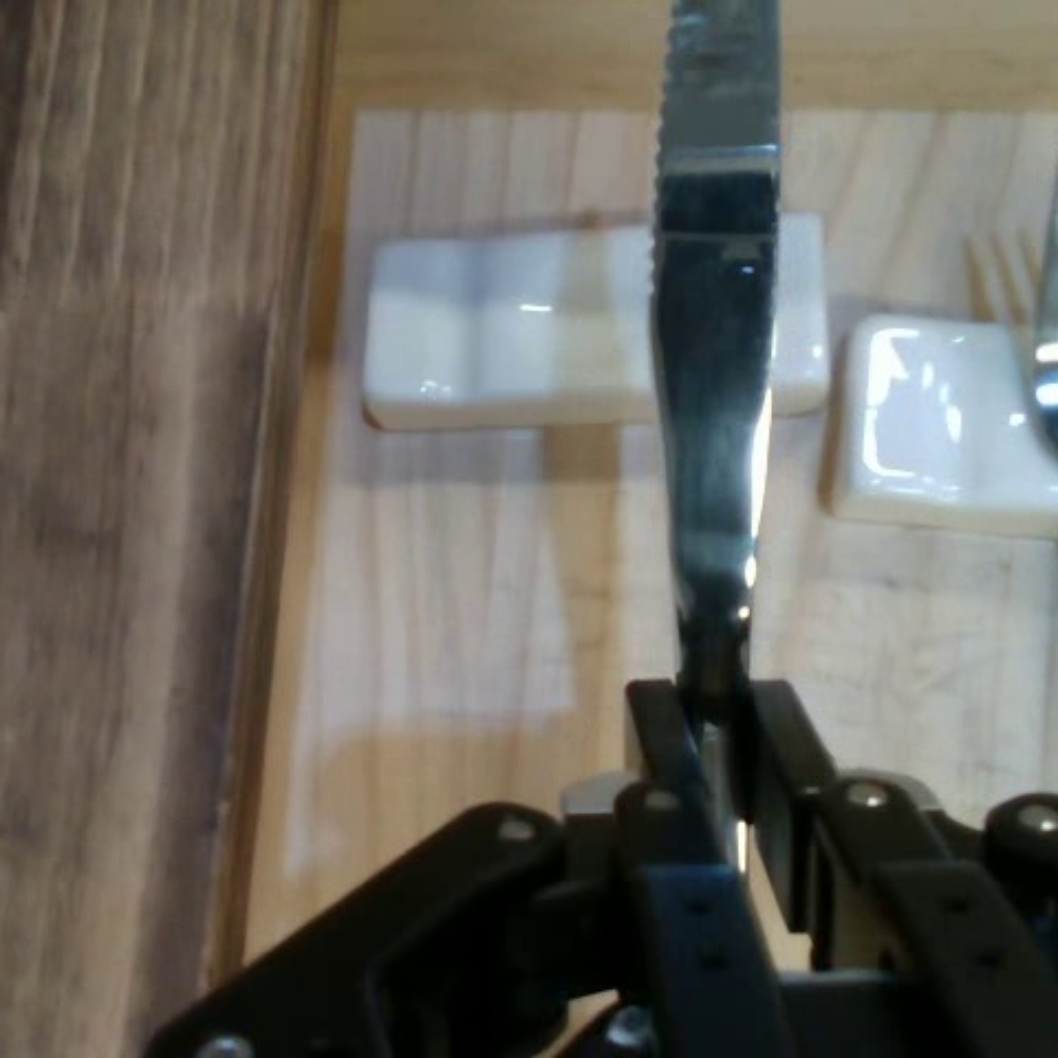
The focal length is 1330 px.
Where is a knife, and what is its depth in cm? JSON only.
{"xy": [719, 142], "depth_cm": 16.2}
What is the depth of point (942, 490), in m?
0.282
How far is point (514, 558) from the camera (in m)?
0.315
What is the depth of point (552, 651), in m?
0.311
